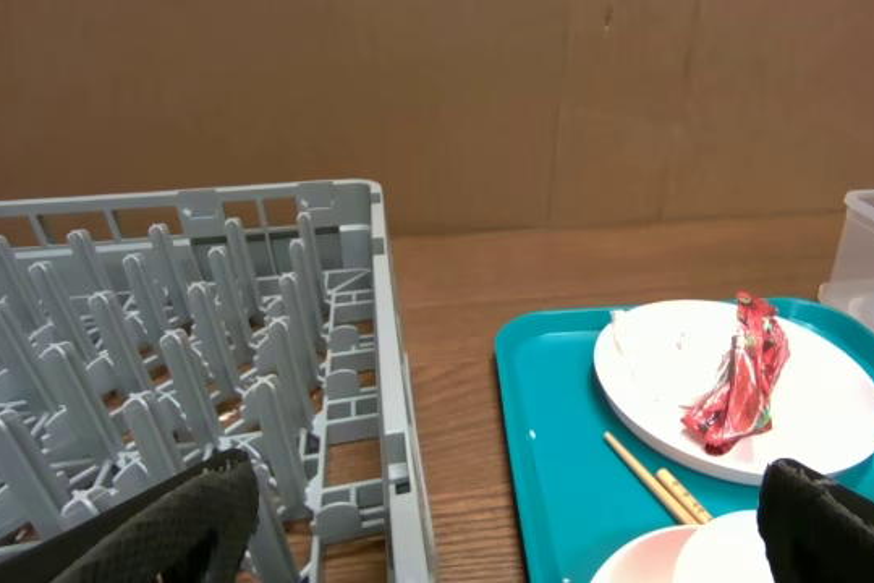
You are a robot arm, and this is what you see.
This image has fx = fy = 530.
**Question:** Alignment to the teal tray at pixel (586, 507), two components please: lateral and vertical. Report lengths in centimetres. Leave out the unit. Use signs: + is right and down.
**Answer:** +4.2, +16.0

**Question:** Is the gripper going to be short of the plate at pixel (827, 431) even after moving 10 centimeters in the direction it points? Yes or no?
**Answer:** Yes

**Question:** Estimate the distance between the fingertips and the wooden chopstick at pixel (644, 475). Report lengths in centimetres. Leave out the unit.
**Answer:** 23.1

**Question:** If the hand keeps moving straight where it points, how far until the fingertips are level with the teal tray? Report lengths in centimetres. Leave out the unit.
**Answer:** 13.6

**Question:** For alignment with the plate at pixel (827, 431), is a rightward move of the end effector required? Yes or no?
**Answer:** Yes

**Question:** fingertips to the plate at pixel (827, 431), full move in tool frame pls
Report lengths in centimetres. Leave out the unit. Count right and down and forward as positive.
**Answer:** +20.2, +15.4, +19.0

